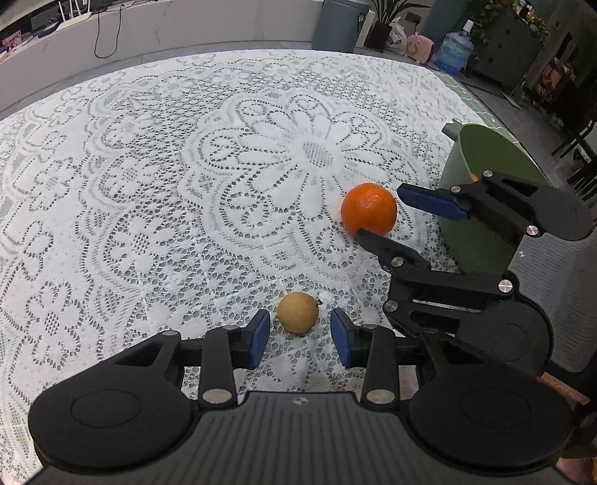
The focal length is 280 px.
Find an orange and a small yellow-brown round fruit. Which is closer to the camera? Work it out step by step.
Orange: at (369, 207), depth ≈ 19.5 cm
Small yellow-brown round fruit: at (297, 309), depth ≈ 16.2 cm
Comparison: 16.2 < 19.5
Closer to the camera: small yellow-brown round fruit
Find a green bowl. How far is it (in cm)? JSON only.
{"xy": [480, 149], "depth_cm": 25.2}
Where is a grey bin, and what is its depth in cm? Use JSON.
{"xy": [340, 17], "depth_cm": 109.5}
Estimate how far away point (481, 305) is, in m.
0.114
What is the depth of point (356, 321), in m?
0.189
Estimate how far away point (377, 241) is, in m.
0.170
